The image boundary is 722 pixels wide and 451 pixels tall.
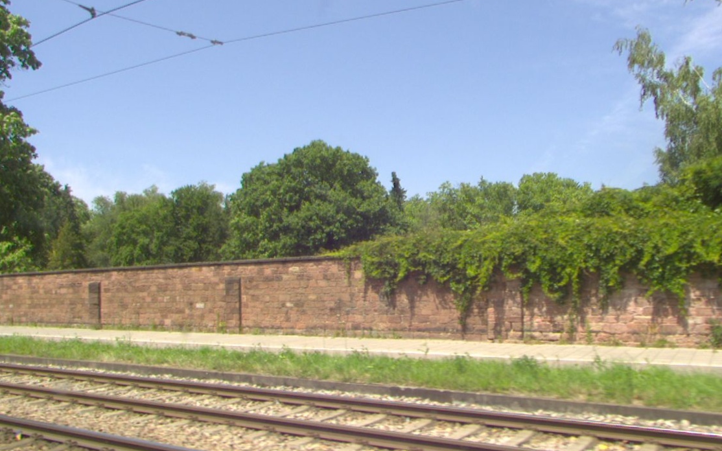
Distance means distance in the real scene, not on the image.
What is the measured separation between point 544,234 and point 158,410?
9043 mm

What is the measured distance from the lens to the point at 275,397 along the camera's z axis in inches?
359

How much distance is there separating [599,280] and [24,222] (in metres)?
31.8

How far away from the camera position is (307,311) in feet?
57.6

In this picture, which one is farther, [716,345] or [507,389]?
[716,345]

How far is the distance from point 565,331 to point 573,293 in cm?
82

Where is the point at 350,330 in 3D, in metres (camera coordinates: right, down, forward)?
(-0.26, 2.69, 16.65)

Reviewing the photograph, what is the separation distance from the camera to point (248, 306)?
18.8 m

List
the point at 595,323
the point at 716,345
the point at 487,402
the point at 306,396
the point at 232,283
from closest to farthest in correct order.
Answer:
the point at 487,402, the point at 306,396, the point at 716,345, the point at 595,323, the point at 232,283

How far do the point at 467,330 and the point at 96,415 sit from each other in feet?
28.6

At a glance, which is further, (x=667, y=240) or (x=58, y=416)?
(x=667, y=240)

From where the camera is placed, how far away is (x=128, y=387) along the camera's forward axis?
35.1ft

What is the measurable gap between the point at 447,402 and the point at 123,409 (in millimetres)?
4412

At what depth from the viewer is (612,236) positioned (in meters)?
13.0

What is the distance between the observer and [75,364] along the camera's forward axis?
43.8 ft

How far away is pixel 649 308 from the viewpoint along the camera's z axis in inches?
500

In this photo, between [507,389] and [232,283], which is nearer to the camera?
[507,389]

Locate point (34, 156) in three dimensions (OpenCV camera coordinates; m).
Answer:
(-16.71, -3.33, 33.65)

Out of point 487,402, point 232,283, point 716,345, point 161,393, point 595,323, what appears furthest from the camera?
point 232,283

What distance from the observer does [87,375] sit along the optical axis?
11.7 meters

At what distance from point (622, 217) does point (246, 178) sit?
198 feet

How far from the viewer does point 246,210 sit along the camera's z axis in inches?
2828

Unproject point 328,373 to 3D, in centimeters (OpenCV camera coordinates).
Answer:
(-51, 225, 992)
